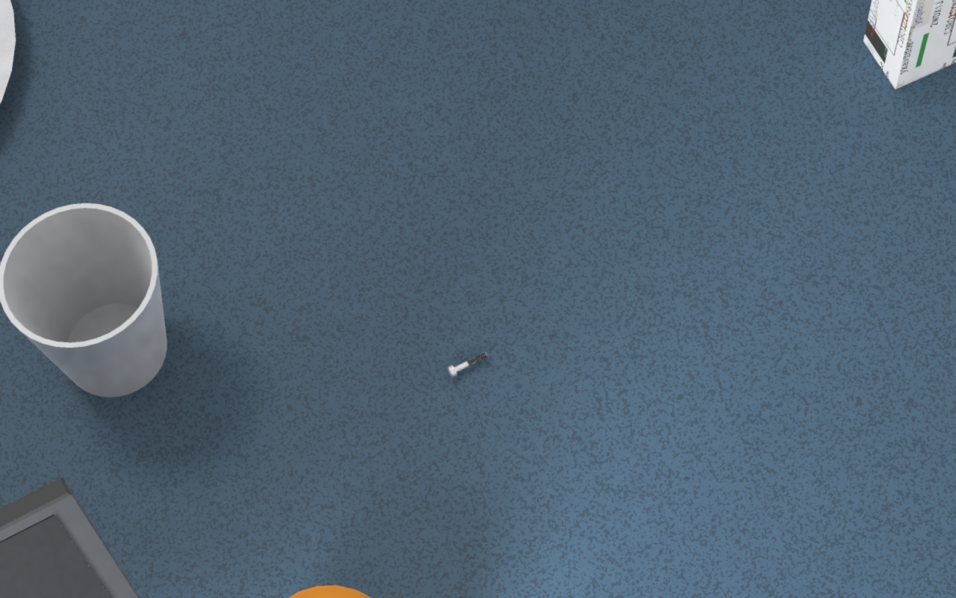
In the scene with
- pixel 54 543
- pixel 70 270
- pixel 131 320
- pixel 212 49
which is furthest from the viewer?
pixel 212 49

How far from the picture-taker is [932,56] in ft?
4.221

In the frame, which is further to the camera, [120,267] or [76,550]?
[120,267]

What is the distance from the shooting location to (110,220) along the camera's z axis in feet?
3.897

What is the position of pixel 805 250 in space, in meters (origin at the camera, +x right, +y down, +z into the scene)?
(0.195, -0.029, 1.259)

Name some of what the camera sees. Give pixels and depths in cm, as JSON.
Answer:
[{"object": "cup", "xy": [88, 296], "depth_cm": 125.0}]

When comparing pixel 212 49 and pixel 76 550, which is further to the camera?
pixel 212 49

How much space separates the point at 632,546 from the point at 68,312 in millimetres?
358

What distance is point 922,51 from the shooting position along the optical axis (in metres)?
1.274

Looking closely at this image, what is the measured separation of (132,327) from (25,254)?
3.25 inches

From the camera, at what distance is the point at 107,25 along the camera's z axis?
135.4 cm

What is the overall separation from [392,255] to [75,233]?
19.1 cm

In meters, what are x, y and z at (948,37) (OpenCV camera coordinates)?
(0.283, -0.158, 1.274)

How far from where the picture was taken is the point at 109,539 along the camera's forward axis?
47.36 inches

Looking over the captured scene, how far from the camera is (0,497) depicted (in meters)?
1.217

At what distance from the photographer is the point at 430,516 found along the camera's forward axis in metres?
1.199

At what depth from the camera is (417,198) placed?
128.8 cm

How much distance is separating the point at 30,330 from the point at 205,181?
0.563 ft
